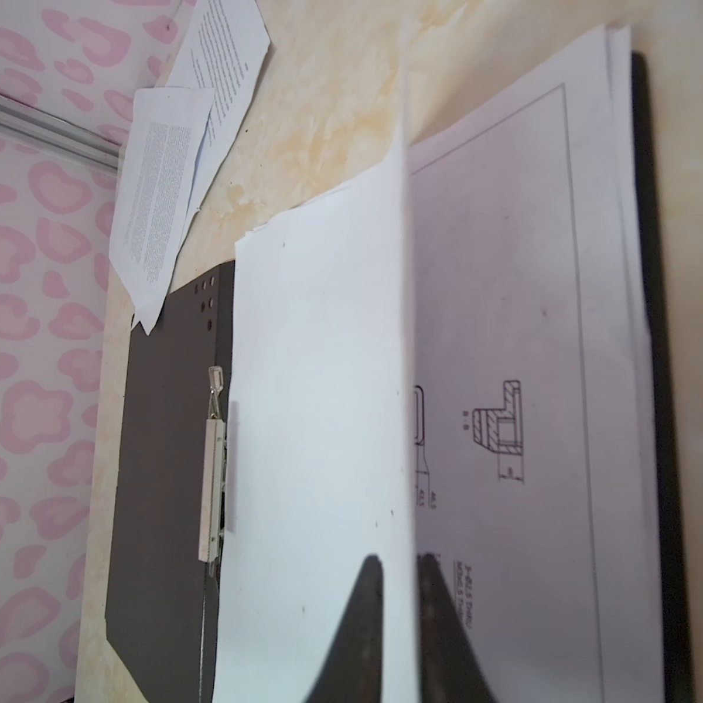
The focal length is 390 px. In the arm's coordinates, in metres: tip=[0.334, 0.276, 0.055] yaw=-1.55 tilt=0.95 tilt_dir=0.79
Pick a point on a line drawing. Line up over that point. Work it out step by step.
Line drawing: pixel (499, 423)
Spot straight below the gripper: (483, 539)
Error right in the picture: about 0.008 m
Error up in the picture: about 0.034 m
Picture right, in the arm's axes = (cos(yaw), sin(yaw)) = (cos(-1.55), sin(-1.55)) = (0.021, -1.000)
Picture up, in the arm's axes = (-sin(yaw), cos(yaw)) = (1.000, 0.021)
Move = error right * picture right + error up * picture up = 0.008 * (0.021, -1.000) + 0.034 * (1.000, 0.021) = (0.034, -0.007) m
Target = tip + move = (0.334, 0.276) + (0.034, -0.007) = (0.368, 0.269) m
Length of the move = sqrt(0.034^2 + (-0.007)^2) = 0.035 m
Lined up before moving (within 0.02 m)? 0.035 >= 0.02, so no
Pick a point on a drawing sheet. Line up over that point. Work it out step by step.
Drawing sheet: pixel (534, 467)
Spot straight below the gripper: (483, 539)
Error right in the picture: about 0.017 m
Error up in the picture: about 0.022 m
Picture right, in the arm's axes = (cos(yaw), sin(yaw)) = (cos(-1.55), sin(-1.55)) = (0.021, -1.000)
Picture up, in the arm's axes = (-sin(yaw), cos(yaw)) = (1.000, 0.021)
Move = error right * picture right + error up * picture up = 0.017 * (0.021, -1.000) + 0.022 * (1.000, 0.021) = (0.022, -0.017) m
Target = tip + move = (0.334, 0.276) + (0.022, -0.017) = (0.356, 0.259) m
Length of the move = sqrt(0.022^2 + (-0.017)^2) = 0.028 m
Lined up before moving (within 0.02 m)? 0.028 >= 0.02, so no
